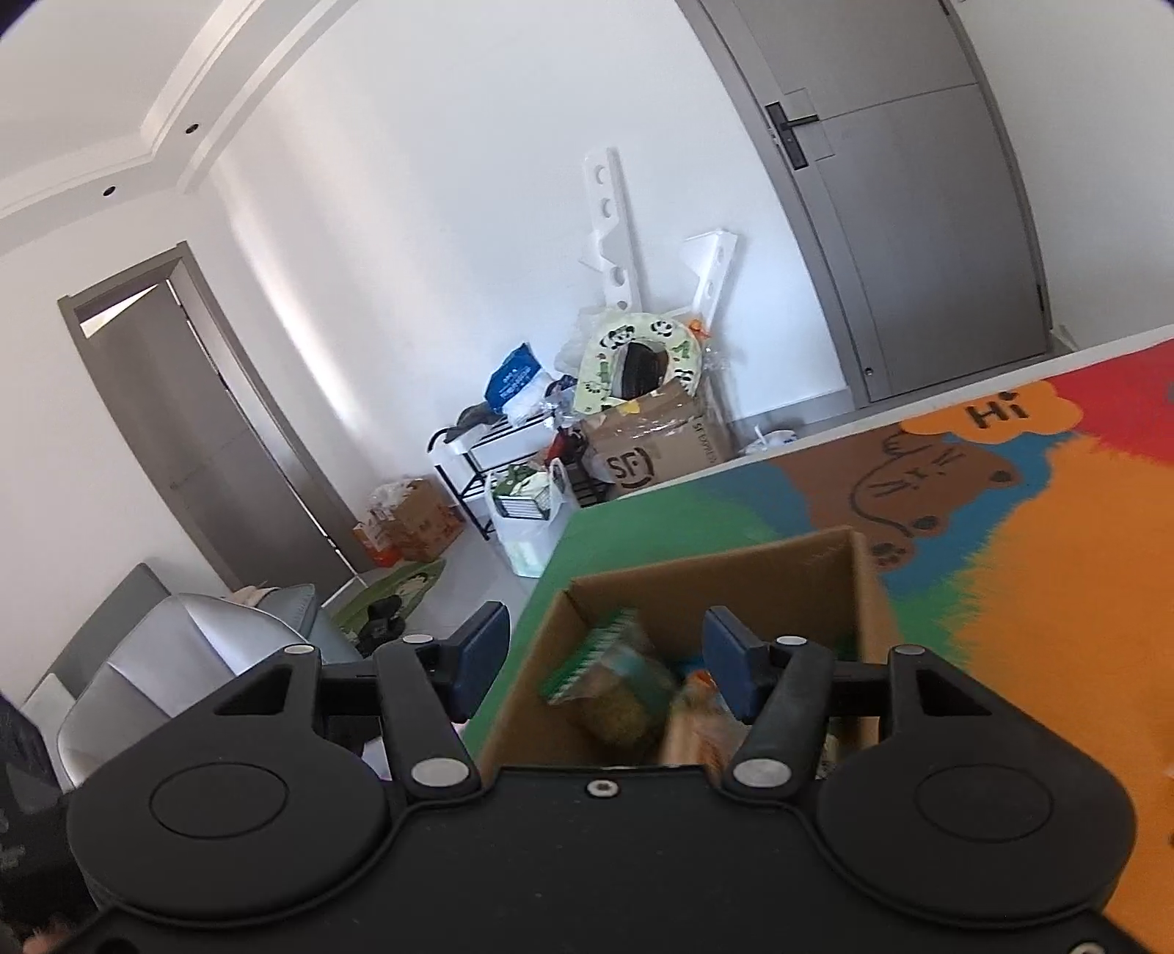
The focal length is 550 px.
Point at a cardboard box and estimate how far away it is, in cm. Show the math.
Position in the image: (662, 435)
Edge pixels: (606, 462), (712, 415)
Size in pixels = √((712 − 606)² + (462 − 415)²) = 116 px
Physical size ≈ 38.0 cm
Depth = focal length × physical size ÷ size in pixels = 550 × 38.0 ÷ 116 = 180.2 cm
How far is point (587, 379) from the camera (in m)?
1.644
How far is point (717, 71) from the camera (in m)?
1.315
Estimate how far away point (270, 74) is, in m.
1.488
